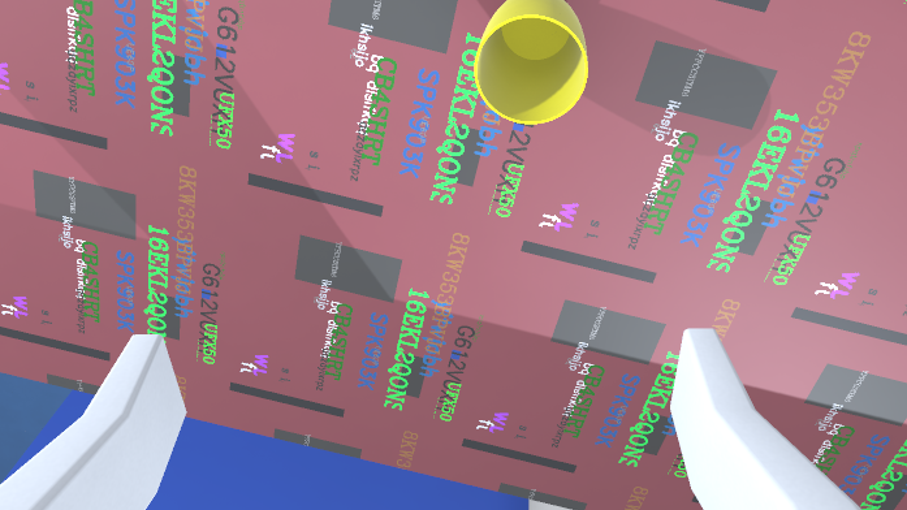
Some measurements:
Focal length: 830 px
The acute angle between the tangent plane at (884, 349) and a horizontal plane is 0 deg.
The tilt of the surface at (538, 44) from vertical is 90 deg.
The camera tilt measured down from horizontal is 57 deg.
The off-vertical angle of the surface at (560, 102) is 1 deg.
